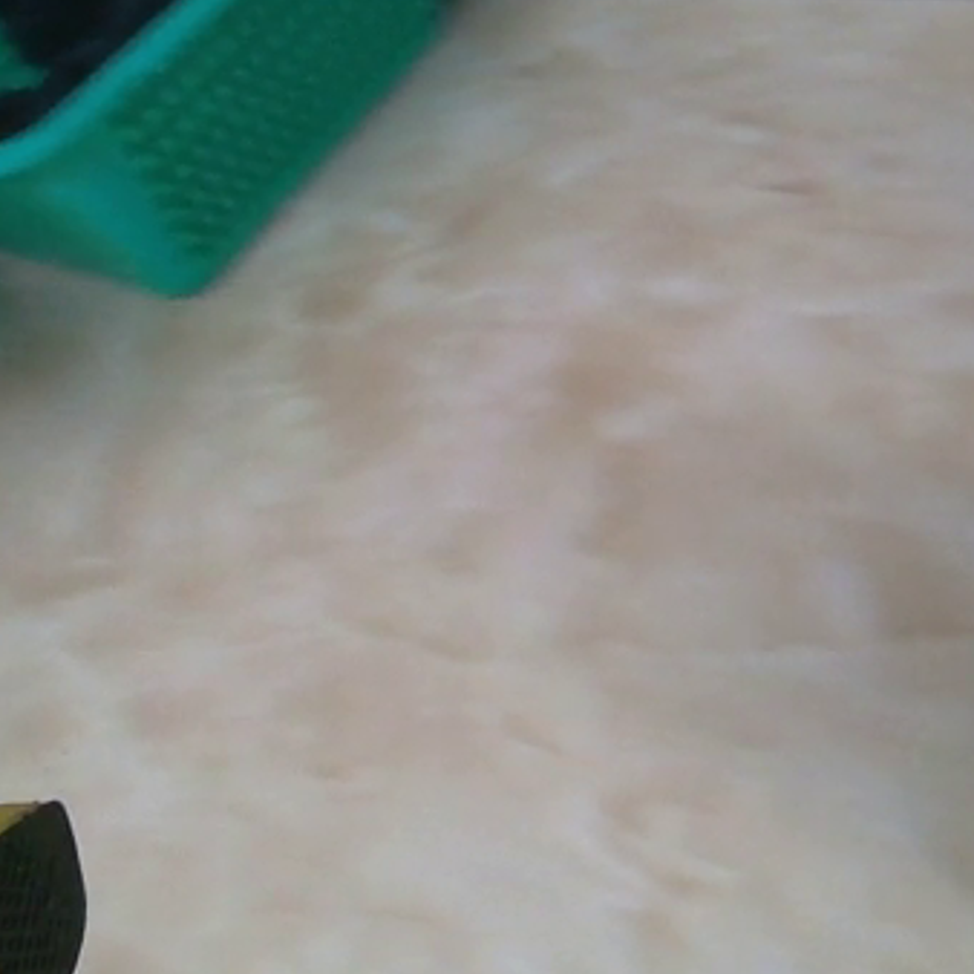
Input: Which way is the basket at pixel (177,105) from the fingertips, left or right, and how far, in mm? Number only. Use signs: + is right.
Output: -137
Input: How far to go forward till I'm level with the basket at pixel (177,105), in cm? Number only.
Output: 36.0
